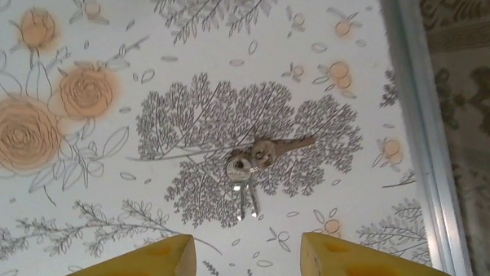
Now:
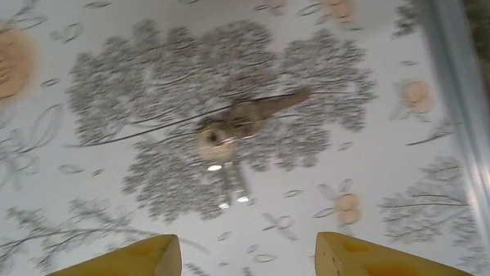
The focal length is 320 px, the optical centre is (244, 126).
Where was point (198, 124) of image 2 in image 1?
[228, 153]
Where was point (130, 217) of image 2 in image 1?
[166, 219]
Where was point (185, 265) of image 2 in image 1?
[202, 263]
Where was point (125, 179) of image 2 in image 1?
[168, 188]
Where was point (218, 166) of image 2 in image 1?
[238, 186]
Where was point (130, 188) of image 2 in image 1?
[171, 196]
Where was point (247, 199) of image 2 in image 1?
[257, 215]
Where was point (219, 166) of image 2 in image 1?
[239, 187]
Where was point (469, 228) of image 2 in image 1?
[424, 257]
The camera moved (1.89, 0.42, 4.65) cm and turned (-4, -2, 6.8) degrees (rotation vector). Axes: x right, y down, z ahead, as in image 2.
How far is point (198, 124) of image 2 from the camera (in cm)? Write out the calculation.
In image 1: (228, 153)
Lens distortion: small
Corrected for the turn = (228, 153) rotated by (4, 2, -6.8) degrees = (241, 132)
Disparity in x = 241 - 198 = 43 px
Pixels from centre = 241 - 244 = -3 px
Depth = (focal length * move right - pixels from centre * move ahead) / disparity = (320 * 1.89 - (-3) * 4.65) / 43 = (604.8 - (-13.95)) / 43 = 618.75 / 43 = 14.4 cm
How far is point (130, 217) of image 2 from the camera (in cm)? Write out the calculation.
In image 1: (166, 219)
Lens distortion: small
Corrected for the turn = (166, 219) rotated by (4, 2, -6.8) degrees = (189, 202)
Disparity in x = 189 - 130 = 59 px
Pixels from centre = 189 - 244 = -55 px
Depth = (focal length * move right - pixels from centre * move ahead) / disparity = (320 * 1.89 - (-55) * 4.65) / 59 = (604.8 - (-255.75)) / 59 = 860.55 / 59 = 14.6 cm
